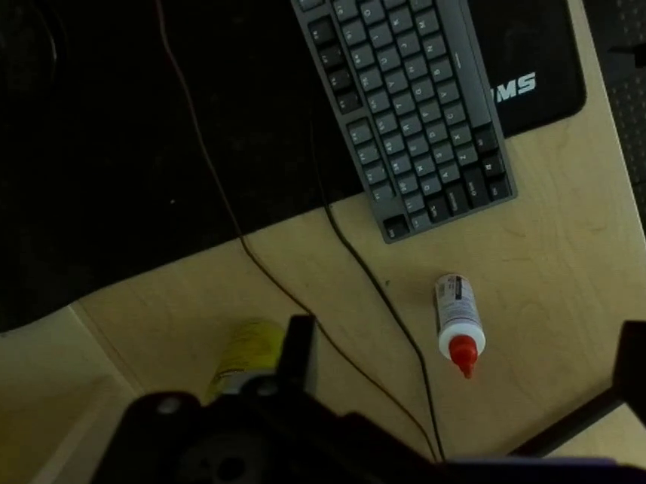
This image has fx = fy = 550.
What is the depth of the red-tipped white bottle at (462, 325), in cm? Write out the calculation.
Actual span ≈ 3.9 cm
Opposite edges: (437, 327), (481, 324)
Span in the image = sqrt((481 - 437)^2 + (327 - 324)^2) = 44 px
Depth = focal length * actual span / span in the image = 550 * 3.9 / 44 = 48.8 cm
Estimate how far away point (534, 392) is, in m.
0.630
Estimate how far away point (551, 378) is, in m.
0.621
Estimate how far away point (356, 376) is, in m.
0.629
